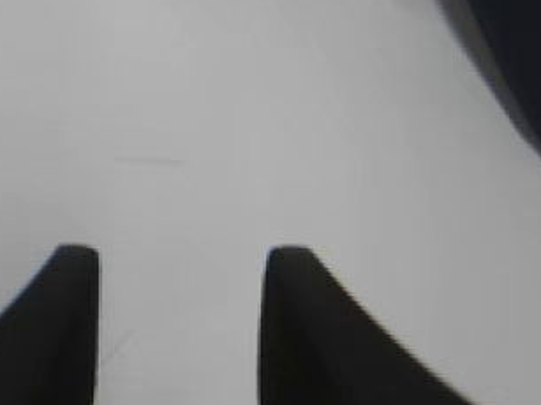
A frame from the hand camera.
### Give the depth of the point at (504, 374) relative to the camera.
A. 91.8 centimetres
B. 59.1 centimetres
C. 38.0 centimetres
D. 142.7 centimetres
C

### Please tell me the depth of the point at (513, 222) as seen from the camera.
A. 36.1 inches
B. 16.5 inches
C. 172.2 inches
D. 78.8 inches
B

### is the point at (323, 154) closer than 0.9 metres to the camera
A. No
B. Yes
B

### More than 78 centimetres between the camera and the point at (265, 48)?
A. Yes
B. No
B

